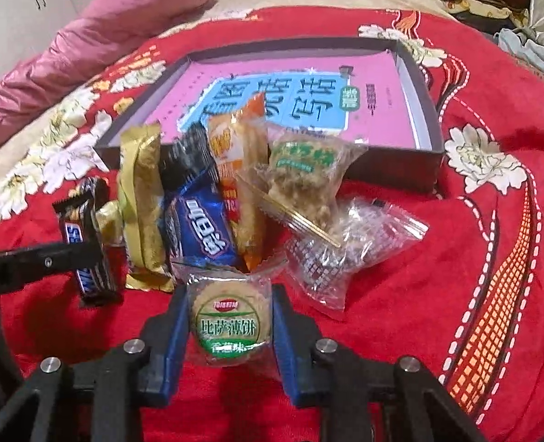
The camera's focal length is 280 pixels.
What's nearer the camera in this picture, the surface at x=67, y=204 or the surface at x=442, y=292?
surface at x=442, y=292
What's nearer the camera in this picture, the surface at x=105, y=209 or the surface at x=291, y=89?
surface at x=105, y=209
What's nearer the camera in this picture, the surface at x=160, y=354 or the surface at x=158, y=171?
surface at x=160, y=354
